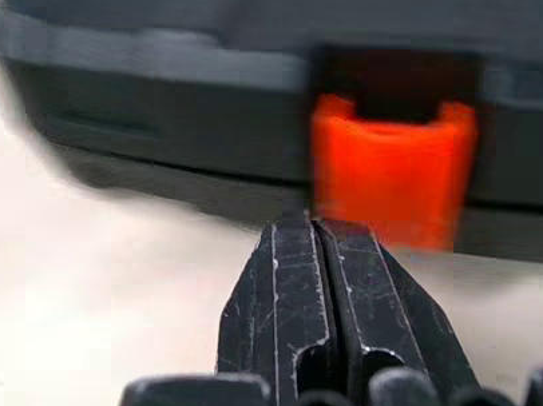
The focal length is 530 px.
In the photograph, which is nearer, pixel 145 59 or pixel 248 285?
pixel 248 285

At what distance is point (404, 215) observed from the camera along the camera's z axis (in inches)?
4.27

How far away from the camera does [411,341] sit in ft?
0.210

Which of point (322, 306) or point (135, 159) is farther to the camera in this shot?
point (135, 159)

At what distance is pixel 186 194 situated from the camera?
148 millimetres

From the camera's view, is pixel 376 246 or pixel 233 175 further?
pixel 233 175

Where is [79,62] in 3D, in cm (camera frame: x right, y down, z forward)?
(-4.3, -3.2, 12.0)

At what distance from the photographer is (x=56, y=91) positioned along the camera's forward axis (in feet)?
0.421

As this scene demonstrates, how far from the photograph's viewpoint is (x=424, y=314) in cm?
6.9

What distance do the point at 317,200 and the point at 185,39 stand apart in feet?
0.150

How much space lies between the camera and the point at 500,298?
0.423 feet

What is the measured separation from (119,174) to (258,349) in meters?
0.100

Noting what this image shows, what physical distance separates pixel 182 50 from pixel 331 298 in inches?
2.62

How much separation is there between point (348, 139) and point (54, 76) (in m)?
0.072

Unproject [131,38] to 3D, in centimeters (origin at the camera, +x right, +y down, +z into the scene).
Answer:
(-3.1, -3.7, 11.9)

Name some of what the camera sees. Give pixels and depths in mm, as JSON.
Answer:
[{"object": "orange latch", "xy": [393, 168], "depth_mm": 100}]

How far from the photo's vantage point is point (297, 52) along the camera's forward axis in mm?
106

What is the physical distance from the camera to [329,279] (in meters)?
0.077
